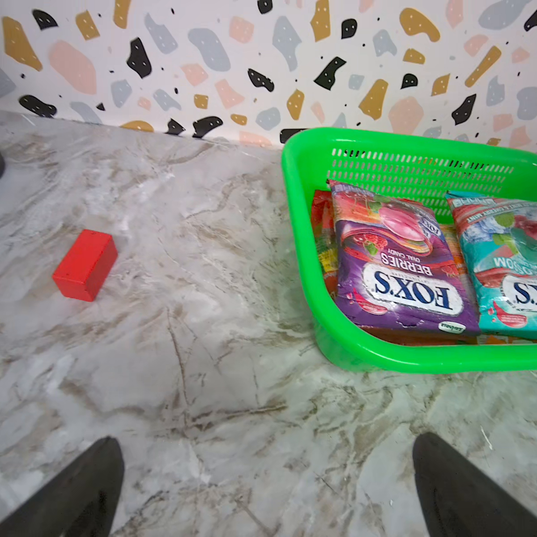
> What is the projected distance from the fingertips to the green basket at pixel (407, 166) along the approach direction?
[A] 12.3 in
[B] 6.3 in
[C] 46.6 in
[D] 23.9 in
[A]
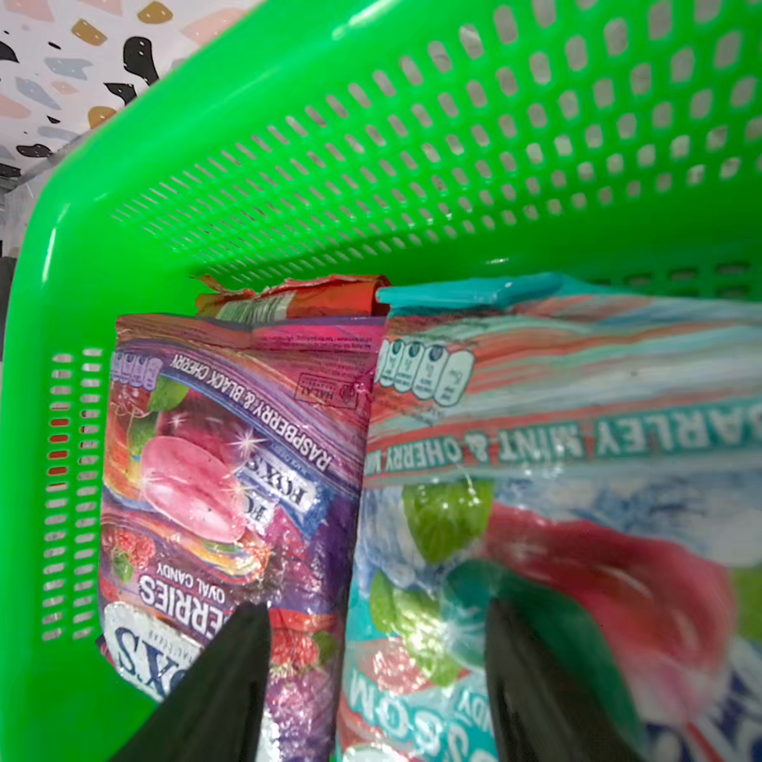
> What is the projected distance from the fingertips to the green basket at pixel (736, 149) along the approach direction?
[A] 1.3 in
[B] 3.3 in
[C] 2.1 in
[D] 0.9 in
[C]
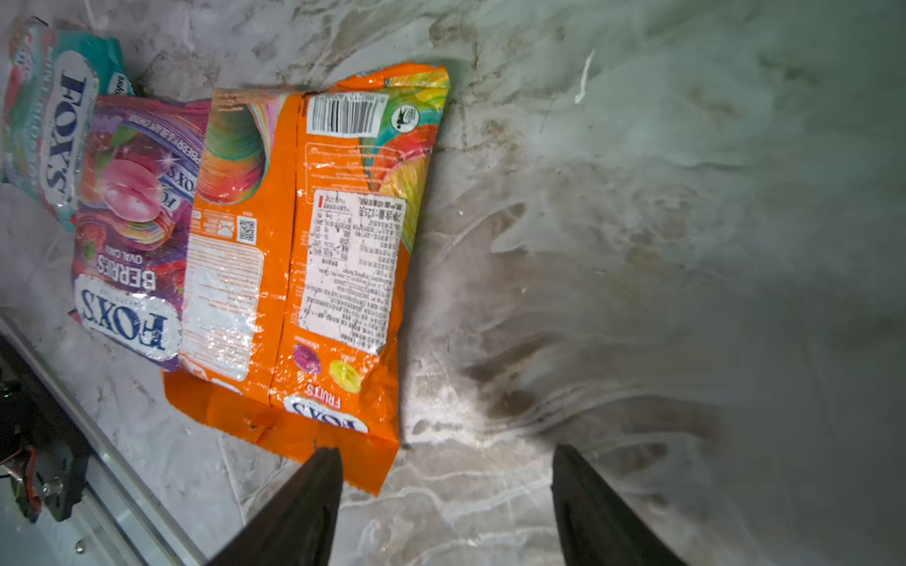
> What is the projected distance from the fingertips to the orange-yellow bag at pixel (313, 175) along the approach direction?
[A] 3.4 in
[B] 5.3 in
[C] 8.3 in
[A]
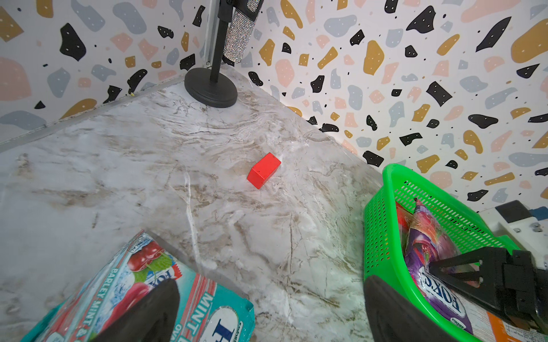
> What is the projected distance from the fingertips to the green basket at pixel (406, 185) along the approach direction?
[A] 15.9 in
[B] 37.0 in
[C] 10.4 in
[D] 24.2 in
[C]
